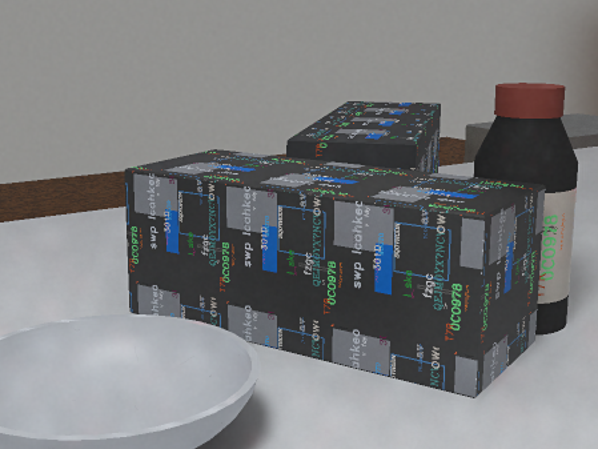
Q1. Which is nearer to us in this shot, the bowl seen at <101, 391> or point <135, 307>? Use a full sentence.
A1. Looking at the bowl seen at <101, 391> and point <135, 307>, what sits nearer the lens is the bowl seen at <101, 391>.

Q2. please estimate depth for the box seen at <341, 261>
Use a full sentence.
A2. The box seen at <341, 261> is at a depth of 0.364 metres.

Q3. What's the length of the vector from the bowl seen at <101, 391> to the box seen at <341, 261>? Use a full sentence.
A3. Measured in 3D, the distance from the bowl seen at <101, 391> to the box seen at <341, 261> is 0.107 metres.

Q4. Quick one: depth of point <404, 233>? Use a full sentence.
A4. Relative to the camera, point <404, 233> sits at a depth of 0.346 metres.

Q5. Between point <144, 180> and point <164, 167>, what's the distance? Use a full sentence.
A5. Taking depth into account, point <144, 180> and point <164, 167> are 0.014 metres apart.

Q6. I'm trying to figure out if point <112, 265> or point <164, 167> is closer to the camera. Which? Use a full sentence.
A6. In the depth comparison of point <112, 265> and point <164, 167>, the closer one is point <164, 167>.

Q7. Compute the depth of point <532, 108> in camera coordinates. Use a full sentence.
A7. The distance from the camera to point <532, 108> is 0.395 metres.

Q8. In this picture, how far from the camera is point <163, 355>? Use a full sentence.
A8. The camera's distance to point <163, 355> comes out to 0.348 metres.

